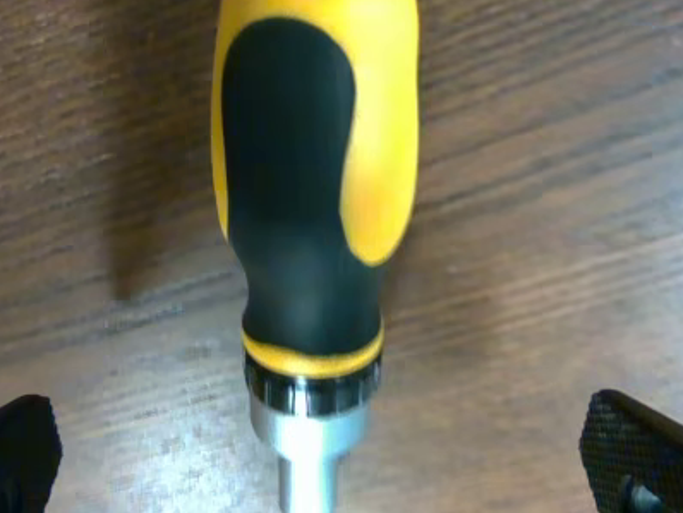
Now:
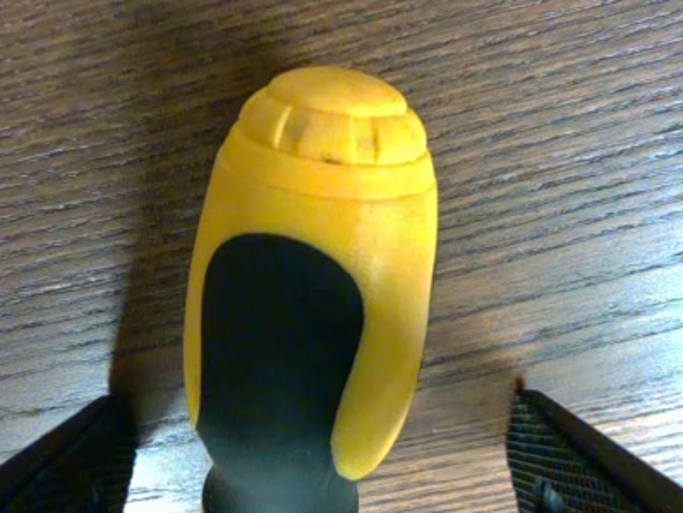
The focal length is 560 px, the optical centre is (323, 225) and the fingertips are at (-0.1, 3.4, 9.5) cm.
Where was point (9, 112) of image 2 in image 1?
out of view
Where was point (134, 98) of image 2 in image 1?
out of view
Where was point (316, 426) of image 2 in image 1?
[326, 197]
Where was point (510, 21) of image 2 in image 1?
out of view
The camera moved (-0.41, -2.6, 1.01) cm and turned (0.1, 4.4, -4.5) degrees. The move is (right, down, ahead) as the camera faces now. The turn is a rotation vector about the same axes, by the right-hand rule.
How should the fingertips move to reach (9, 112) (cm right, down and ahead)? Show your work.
Same point in image 1: out of view, so can't triangulate
Depth ~ 8.2 cm
Right of the camera = (x - centre x) * depth / focal length = (9 - 323) * 8.2 / 560 = -4.6 cm
Down from the camera = (y - centre y) * depth / focal length = (112 - 225) * 8.2 / 560 = -1.7 cm
From the fingertips = (right, down, depth) - fingertips = (-4.6, -1.7, 8.2) - (-0.1, 3.4, 9.5) = (-4.5, -5.1, -1.3) cm
Would the fingertips close on that exact spot? no
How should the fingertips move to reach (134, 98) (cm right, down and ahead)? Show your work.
Same point in image 1: out of view, so can't triangulate
Depth ~ 8.1 cm
Right of the camera = (x - centre x) * depth / focal length = (134 - 323) * 8.1 / 560 = -2.7 cm
Down from the camera = (y - centre y) * depth / focal length = (98 - 225) * 8.1 / 560 = -1.8 cm
From the fingertips = (right, down, depth) - fingertips = (-2.7, -1.8, 8.1) - (-0.1, 3.4, 9.5) = (-2.6, -5.2, -1.4) cm
Would the fingertips close on that exact spot? no
